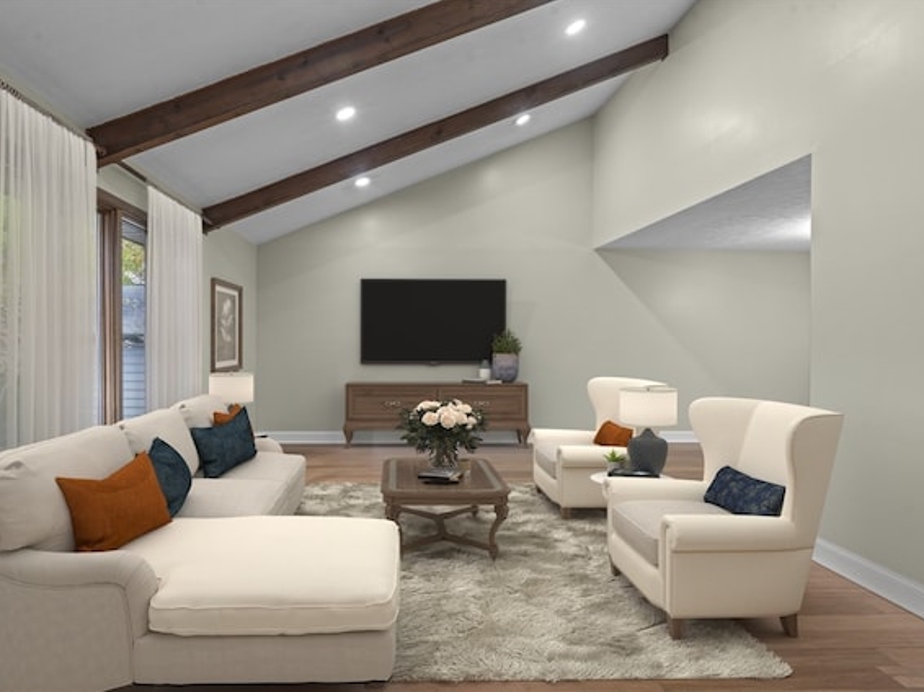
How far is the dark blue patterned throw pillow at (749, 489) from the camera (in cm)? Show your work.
Opposite edges: (709, 484), (781, 511)
Physical size ≈ 37.3 cm
Size in the image = sqrt((781 - 709)^2 + (511 - 484)^2) = 77 px
Focal length ≈ 630 px
Distance = focal length * physical size / size in the image = 630 * 37.3 / 77 = 305.2 cm
